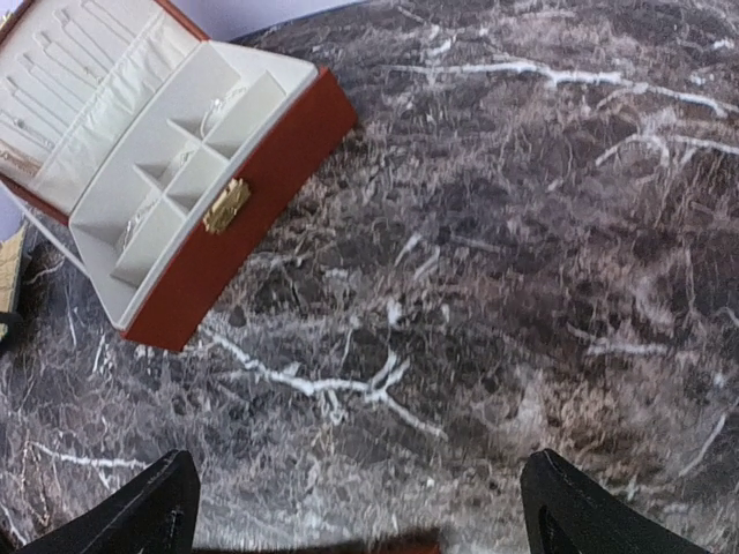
In the comparison between point [368, 515] and point [284, 182], the closer to the camera is point [368, 515].
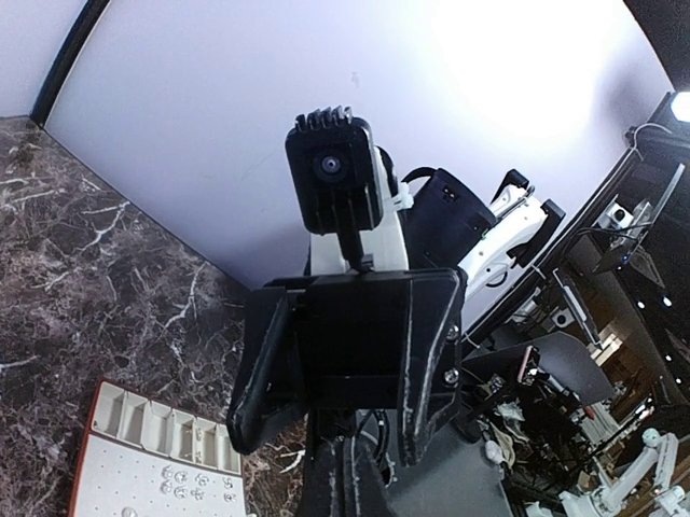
In the comparison between point [357, 223] and point [400, 162], the closer to the camera is point [357, 223].
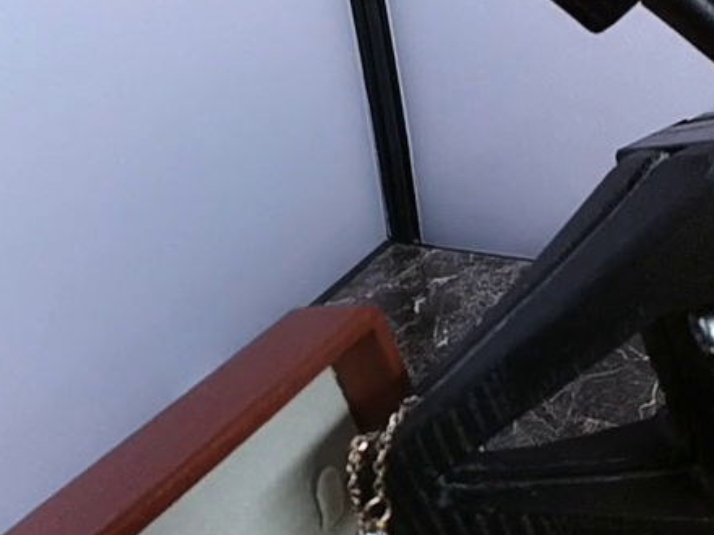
In the comparison between point [675, 462] and point [518, 162], the closer to the camera is point [675, 462].
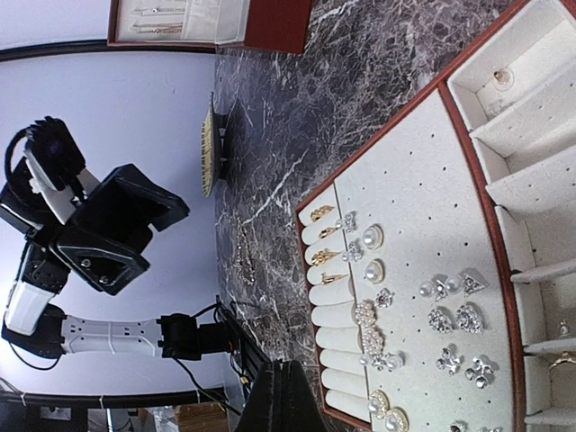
In the comparison between point [538, 132] and point [444, 358], the closer to the camera is point [538, 132].
